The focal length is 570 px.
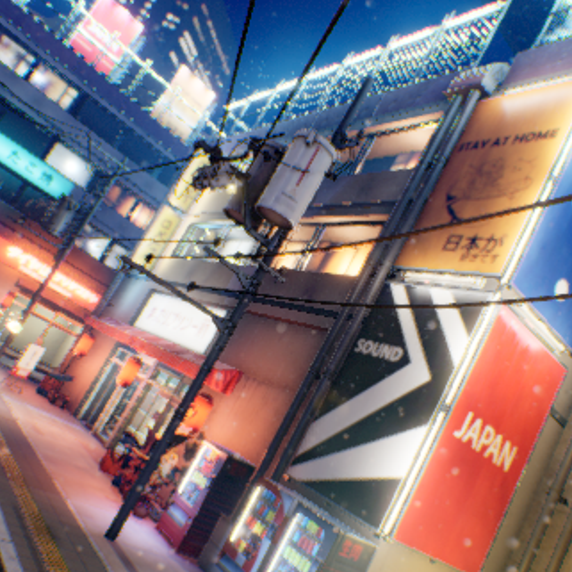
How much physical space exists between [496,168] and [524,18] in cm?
2187

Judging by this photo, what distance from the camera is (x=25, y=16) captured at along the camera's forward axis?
31556 millimetres

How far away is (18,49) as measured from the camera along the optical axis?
31992 mm

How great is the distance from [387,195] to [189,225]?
10.8m

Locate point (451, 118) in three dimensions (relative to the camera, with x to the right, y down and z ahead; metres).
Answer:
(3.79, -3.74, 13.08)

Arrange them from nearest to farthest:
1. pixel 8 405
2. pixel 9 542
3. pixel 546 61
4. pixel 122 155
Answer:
pixel 9 542
pixel 546 61
pixel 8 405
pixel 122 155

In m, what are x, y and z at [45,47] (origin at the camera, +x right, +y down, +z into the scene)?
(-12.70, -12.53, 32.13)

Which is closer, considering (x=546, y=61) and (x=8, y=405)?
(x=546, y=61)

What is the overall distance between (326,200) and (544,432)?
26.7 ft

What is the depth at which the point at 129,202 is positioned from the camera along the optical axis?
35.6 metres

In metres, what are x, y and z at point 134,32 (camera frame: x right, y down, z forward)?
(-9.04, -15.12, 36.31)

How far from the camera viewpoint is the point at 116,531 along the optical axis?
9602mm

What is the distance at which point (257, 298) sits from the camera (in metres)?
15.5

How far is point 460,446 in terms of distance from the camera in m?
9.27

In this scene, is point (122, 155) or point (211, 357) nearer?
point (211, 357)

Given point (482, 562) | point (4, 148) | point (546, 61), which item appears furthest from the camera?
point (4, 148)

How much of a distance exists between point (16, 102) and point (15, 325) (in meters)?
19.5

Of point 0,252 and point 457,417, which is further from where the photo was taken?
point 0,252

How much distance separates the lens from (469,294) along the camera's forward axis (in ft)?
32.0

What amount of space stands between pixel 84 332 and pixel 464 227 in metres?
17.8

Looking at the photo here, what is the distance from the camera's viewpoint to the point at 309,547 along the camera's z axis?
852cm

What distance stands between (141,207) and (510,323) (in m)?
29.6

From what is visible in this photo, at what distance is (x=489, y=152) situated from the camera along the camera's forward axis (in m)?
11.5
